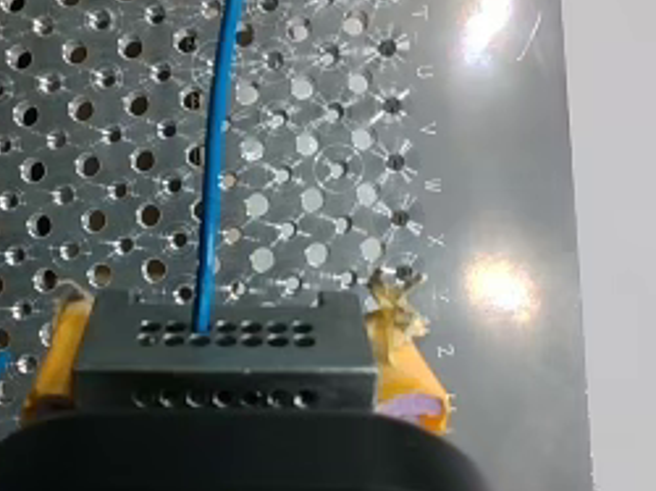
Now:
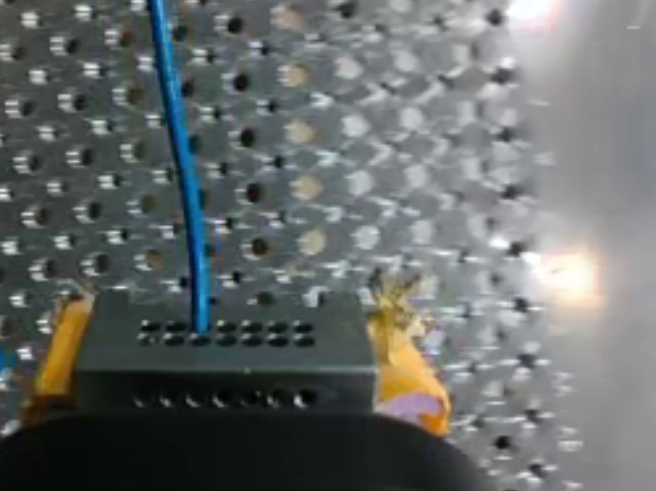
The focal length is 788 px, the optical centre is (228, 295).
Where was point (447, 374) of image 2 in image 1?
hidden
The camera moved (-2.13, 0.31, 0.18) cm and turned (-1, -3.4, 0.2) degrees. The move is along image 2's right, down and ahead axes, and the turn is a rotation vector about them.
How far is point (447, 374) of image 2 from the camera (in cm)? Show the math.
In image 1: hidden, so can't triangulate
Depth by eye: about 29.9 cm
